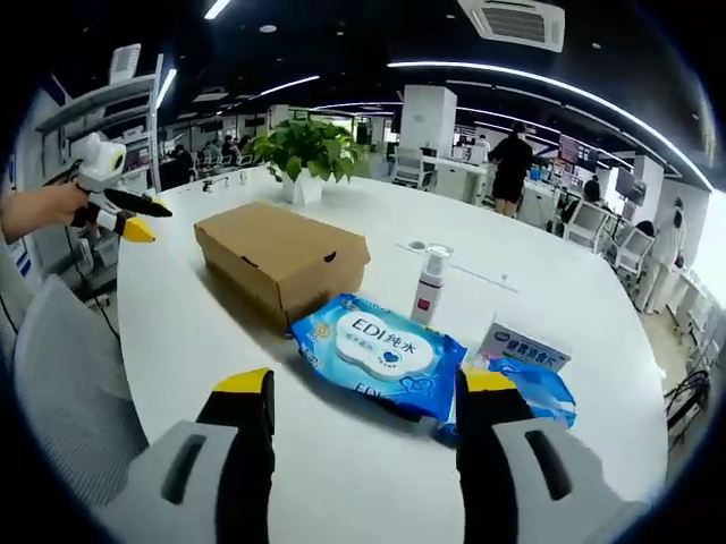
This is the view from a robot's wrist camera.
Operator: How far into the scene is the small white pump bottle at (x=428, y=283), counting from the camera?
Robot: 267 mm
Operator: How far into the scene is the point at (x=372, y=245), counting from the camera?
Robot: 529 mm
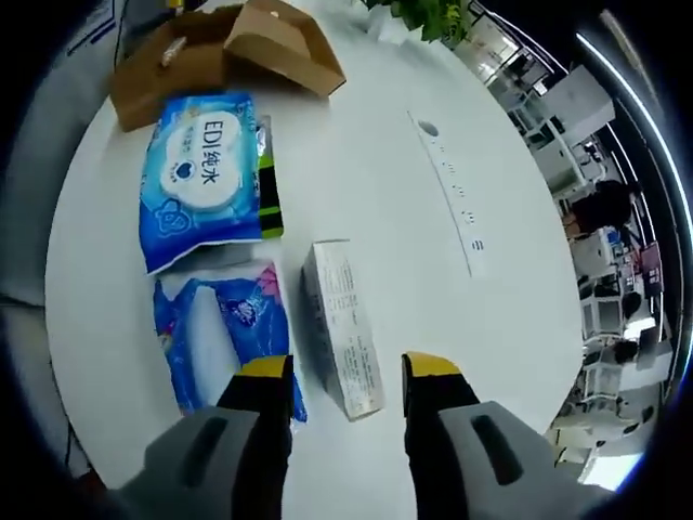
Operator: How far into the scene is the long white strip at (x=448, y=190), counting from the camera?
Robot: 295 mm
Operator: How far into the scene is the blue crinkled pouch at (x=222, y=336), counting from the camera?
Robot: 111 mm
